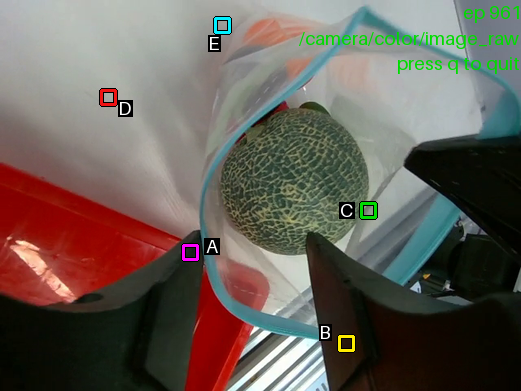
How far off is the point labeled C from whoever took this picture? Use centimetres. Approximately 45.8 cm.
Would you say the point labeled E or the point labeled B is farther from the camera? The point labeled E is farther.
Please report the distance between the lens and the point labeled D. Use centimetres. Somewhere near 29.7 cm.
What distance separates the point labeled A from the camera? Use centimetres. Estimated at 11.7 cm.
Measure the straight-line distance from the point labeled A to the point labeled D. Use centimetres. roughly 24.4 cm
